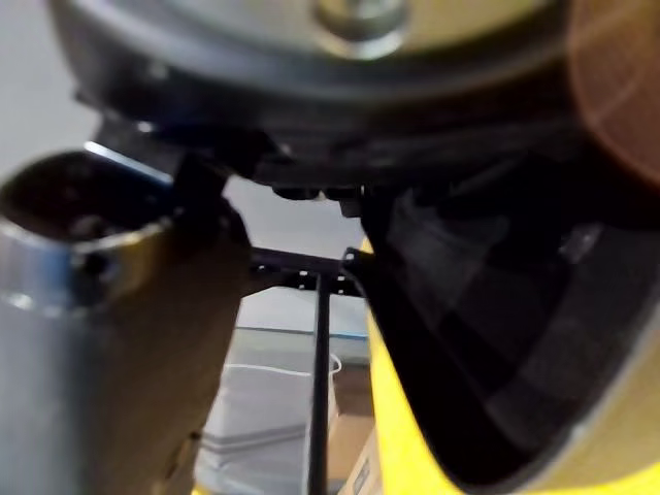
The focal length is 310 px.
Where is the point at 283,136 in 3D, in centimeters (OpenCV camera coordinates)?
(-0.9, -2.0, 5.5)

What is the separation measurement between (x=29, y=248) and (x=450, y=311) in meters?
0.102

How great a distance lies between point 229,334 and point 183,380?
1.3 centimetres

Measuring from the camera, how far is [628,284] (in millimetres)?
64

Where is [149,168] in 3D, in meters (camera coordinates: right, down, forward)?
(-0.033, -0.015, 0.055)

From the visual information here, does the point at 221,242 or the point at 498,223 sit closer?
the point at 221,242

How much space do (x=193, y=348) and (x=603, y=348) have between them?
0.083 m

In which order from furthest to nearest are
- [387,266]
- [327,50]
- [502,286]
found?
1. [387,266]
2. [502,286]
3. [327,50]

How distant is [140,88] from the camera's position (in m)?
0.049

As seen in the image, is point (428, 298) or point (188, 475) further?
point (428, 298)

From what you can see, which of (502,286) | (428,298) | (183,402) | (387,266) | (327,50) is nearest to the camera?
(327,50)

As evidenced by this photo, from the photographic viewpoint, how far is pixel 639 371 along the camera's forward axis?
57mm

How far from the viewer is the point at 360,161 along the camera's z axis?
0.205 ft

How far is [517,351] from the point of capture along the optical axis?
0.081 m

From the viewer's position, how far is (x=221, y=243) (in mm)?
60

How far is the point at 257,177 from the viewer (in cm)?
6.8

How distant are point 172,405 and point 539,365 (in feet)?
0.272

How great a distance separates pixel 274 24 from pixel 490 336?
8.8cm

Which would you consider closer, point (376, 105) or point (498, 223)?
point (376, 105)

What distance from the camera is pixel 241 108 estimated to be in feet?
0.165

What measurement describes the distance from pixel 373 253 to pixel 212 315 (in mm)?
97

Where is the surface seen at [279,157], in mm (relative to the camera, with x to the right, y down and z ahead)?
(-11, -19, 61)

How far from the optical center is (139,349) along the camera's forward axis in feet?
0.175
